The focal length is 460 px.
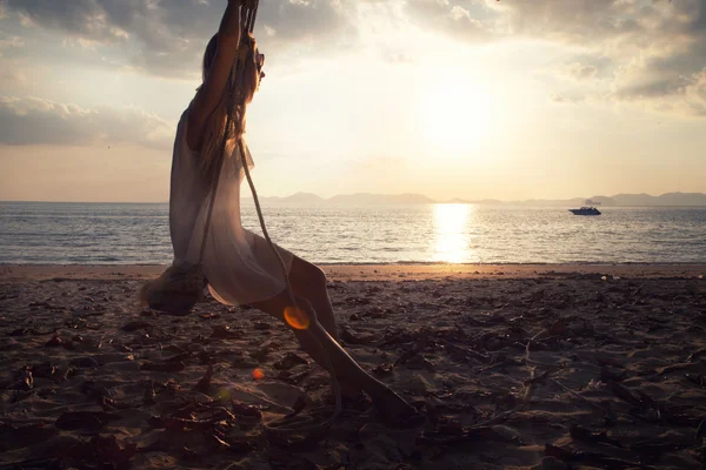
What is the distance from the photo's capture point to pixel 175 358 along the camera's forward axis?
4617mm

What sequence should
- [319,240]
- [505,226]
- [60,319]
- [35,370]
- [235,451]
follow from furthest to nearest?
[505,226] > [319,240] > [60,319] > [35,370] > [235,451]

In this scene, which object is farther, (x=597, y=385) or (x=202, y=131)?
(x=597, y=385)

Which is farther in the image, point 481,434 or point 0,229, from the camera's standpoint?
point 0,229

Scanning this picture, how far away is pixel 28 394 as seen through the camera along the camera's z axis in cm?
369

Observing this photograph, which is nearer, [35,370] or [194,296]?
[194,296]

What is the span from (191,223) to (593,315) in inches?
239

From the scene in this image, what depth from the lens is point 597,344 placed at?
520cm

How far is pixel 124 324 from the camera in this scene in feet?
21.1

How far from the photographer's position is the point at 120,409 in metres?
3.45

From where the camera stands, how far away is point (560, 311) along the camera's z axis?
718 centimetres

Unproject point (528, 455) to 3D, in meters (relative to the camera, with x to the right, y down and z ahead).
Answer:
(1.09, 1.37, 2.83)

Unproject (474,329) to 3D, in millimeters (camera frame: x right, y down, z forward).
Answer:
(1619, 1260, 6070)

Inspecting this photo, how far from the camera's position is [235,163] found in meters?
3.39

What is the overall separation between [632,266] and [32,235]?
44873mm

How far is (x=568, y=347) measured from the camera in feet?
16.9

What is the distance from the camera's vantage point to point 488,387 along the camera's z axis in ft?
13.1

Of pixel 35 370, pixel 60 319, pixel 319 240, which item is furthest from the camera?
pixel 319 240

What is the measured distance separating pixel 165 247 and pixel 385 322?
2847cm

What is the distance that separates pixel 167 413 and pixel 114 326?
11.6 feet

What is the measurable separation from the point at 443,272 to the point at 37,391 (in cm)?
1435

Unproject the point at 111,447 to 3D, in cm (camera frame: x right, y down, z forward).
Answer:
(-146, 128, 276)

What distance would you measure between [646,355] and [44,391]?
572cm
